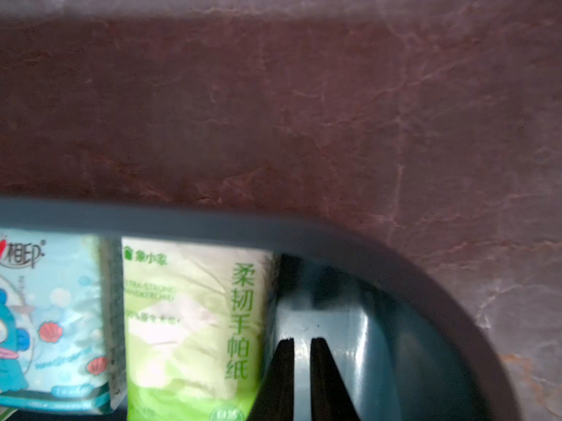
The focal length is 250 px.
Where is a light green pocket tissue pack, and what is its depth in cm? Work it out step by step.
Pixel: (197, 289)
Edges: (126, 332), (262, 345)
Span in pixels = sqrt((262 - 126)^2 + (345 - 332)^2) = 137 px
Real span ≈ 4.8 cm
Distance from the camera = focal length * real span / span in pixels = 250 * 4.8 / 137 = 8.8 cm
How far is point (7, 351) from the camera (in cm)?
9.2
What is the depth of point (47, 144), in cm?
11.2
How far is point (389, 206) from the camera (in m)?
0.103
